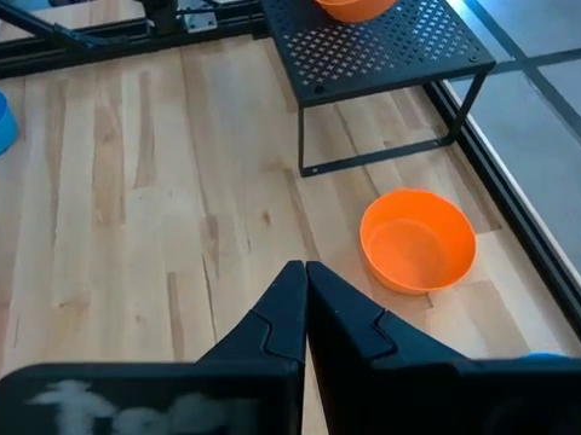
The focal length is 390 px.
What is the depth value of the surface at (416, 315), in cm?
42.1 centimeters.
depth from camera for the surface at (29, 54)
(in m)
Maybe 0.634 meters.
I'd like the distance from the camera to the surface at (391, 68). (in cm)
Its depth is about 42.1 centimeters.
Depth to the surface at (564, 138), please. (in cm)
164.3 centimeters from the camera.
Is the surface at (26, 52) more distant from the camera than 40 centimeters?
yes
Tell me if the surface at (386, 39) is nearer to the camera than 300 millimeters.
no
